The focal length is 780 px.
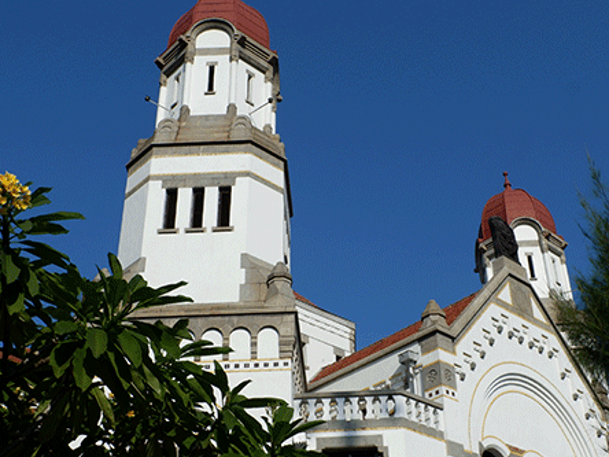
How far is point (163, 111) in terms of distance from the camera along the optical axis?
26498 millimetres

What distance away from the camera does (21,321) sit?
7103 millimetres

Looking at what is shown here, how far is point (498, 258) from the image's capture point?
87.8ft

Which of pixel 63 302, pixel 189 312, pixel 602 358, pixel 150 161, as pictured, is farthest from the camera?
pixel 150 161

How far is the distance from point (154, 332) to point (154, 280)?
14536 millimetres

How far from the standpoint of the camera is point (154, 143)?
2447 cm

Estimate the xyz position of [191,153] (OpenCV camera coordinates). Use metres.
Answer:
(-3.43, -2.30, 24.29)

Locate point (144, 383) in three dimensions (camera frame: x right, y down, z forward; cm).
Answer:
(-144, 140, 714)

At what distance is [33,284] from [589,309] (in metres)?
7.46

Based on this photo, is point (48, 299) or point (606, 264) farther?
point (606, 264)

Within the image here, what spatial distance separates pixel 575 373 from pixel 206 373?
68.9 ft

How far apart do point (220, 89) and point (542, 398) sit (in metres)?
14.5

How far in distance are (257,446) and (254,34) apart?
2266cm

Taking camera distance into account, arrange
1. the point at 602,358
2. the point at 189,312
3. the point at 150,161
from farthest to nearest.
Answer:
the point at 150,161, the point at 189,312, the point at 602,358

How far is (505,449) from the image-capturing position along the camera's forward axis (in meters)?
22.0

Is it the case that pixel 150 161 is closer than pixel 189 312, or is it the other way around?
pixel 189 312

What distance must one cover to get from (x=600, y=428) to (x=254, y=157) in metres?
14.5

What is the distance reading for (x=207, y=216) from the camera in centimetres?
2295

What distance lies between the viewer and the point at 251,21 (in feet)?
95.6

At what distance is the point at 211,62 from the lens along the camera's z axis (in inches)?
1057

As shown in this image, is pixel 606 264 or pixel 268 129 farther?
pixel 268 129

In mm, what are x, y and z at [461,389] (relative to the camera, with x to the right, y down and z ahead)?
(4423, 4518, 21680)

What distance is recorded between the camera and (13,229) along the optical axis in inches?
274
